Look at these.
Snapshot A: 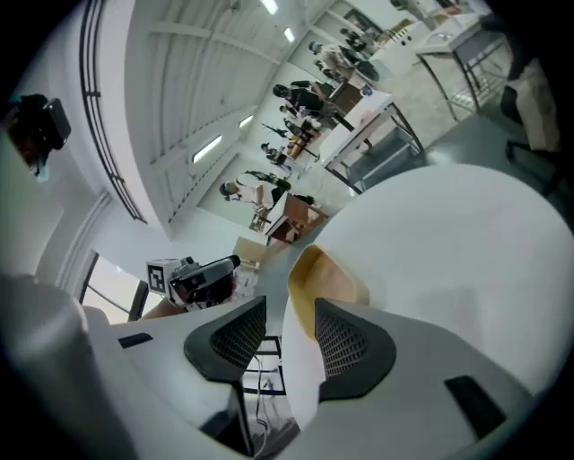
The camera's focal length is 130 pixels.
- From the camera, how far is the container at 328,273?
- 25.3 cm
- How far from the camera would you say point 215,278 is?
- 22.5 cm
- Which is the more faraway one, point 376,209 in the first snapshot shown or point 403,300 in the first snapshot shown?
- point 376,209 in the first snapshot shown
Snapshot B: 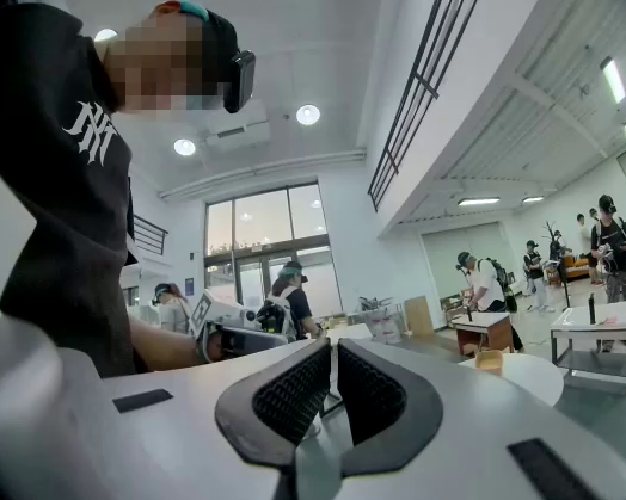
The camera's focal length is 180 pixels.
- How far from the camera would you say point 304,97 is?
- 338.3 cm
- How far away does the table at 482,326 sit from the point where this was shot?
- 129.4 cm
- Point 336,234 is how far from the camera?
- 437.4 cm
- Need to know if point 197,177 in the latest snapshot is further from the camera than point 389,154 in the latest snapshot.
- yes
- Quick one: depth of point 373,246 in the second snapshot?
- 421.6 cm
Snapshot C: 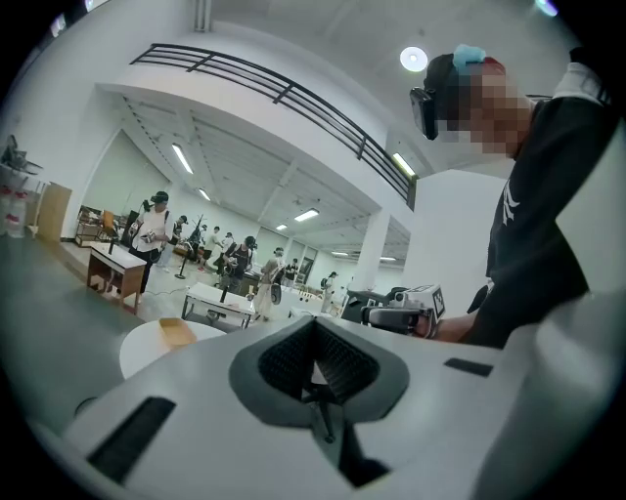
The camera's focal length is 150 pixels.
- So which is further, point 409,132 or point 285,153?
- point 409,132
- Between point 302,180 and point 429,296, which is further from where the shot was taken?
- point 302,180
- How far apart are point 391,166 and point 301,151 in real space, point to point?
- 209.9 cm
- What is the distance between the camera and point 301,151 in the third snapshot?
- 157.2 cm
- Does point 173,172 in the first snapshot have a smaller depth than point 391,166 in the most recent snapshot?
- yes
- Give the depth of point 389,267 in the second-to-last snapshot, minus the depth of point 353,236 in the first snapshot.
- 379.7 cm
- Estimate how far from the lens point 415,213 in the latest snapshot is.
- 255.5 cm
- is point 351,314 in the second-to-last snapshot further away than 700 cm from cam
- no
